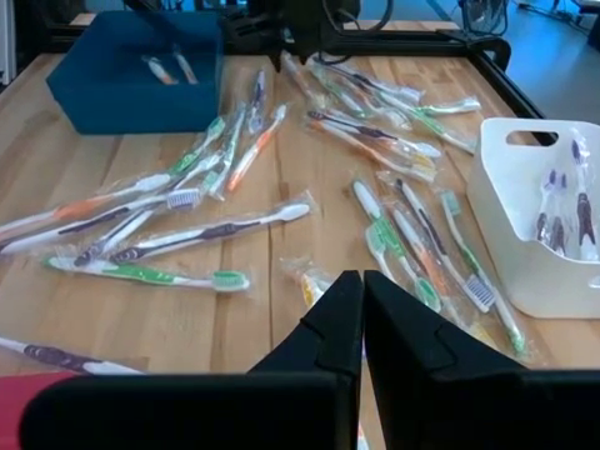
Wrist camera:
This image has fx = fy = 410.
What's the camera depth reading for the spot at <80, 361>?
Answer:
29.7 cm
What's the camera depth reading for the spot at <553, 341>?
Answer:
30.7 cm
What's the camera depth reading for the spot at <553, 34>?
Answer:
309.9 cm
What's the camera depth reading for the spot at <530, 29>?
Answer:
318.2 cm
